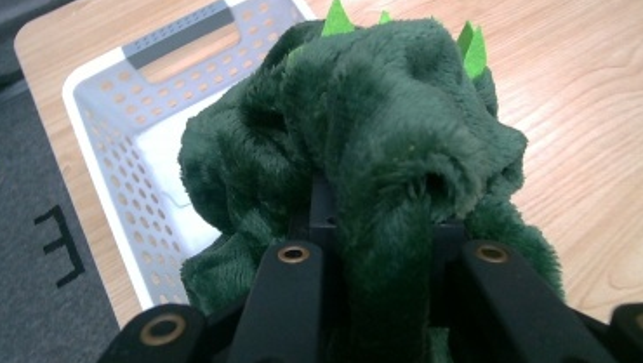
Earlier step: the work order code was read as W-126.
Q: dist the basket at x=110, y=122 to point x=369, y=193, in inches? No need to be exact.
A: 11 inches
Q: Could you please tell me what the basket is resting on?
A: A light wood-grain tabletop
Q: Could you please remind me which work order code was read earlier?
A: W-126
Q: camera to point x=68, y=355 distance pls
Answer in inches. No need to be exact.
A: 33 inches
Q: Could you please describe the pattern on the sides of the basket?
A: The sides of the basket have rows of small holes.
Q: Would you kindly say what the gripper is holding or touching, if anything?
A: The gripper is holding a fuzzy dark green item with bright green pointed pieces on it.
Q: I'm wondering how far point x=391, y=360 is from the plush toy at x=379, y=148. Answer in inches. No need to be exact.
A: 2 inches
